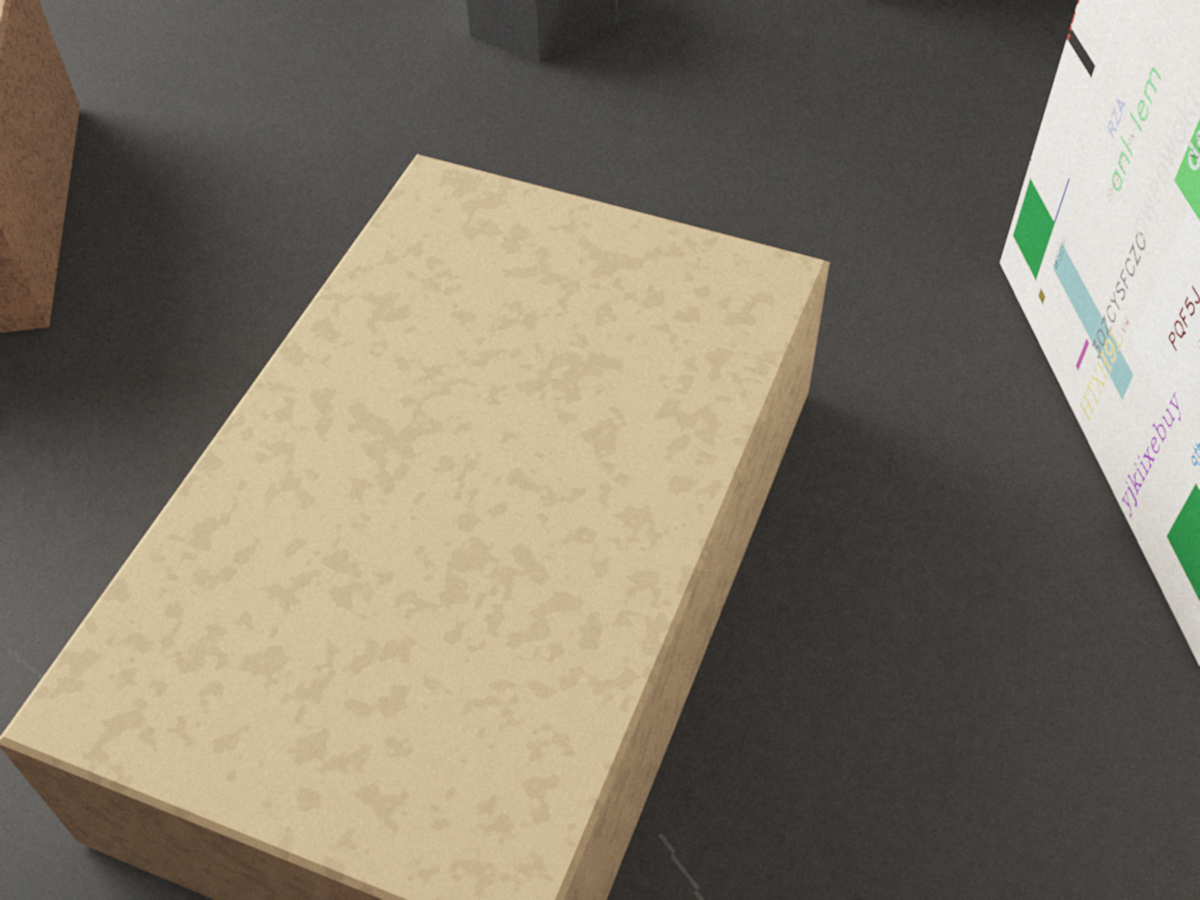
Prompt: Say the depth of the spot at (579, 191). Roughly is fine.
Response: Around 27 centimetres.

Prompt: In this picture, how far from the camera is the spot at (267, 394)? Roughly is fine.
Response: Around 20 centimetres.

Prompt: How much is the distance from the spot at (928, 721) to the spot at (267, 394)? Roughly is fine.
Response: Around 11 centimetres.

